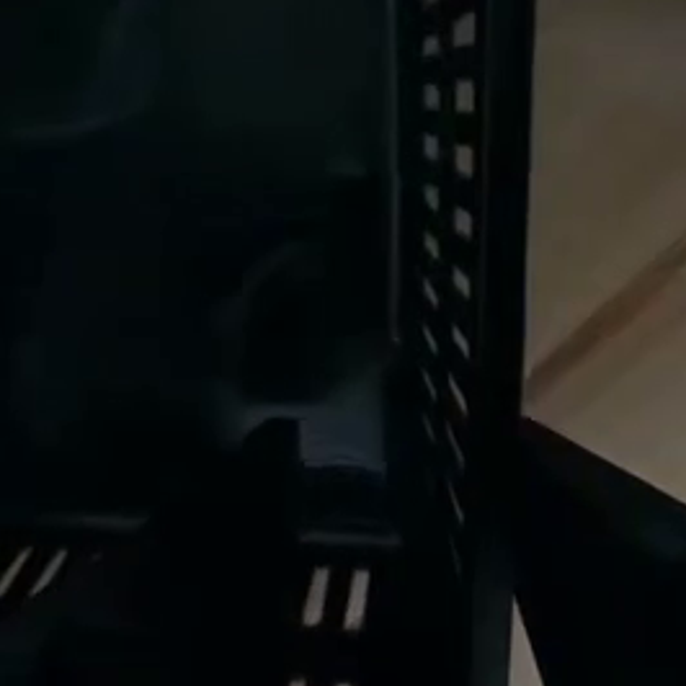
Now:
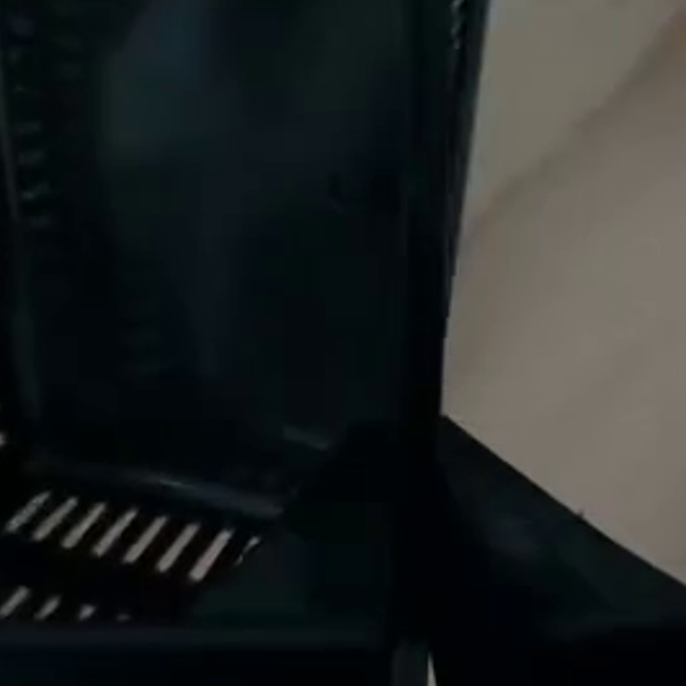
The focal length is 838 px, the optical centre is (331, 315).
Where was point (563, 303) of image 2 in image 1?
out of view
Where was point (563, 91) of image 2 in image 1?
out of view
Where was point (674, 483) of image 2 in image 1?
out of view
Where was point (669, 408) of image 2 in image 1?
out of view
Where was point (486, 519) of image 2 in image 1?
on the gripper
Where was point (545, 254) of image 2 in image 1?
out of view
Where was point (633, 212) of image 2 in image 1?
out of view
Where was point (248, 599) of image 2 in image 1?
on the gripper
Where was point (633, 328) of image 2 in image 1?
out of view
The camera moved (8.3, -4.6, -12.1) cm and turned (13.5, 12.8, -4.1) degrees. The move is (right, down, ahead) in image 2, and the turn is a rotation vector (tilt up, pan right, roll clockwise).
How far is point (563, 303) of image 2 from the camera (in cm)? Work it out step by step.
In image 1: out of view, so can't triangulate
Depth ~ 27.9 cm
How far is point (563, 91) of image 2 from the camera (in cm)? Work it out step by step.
In image 1: out of view, so can't triangulate
Depth ~ 27.8 cm
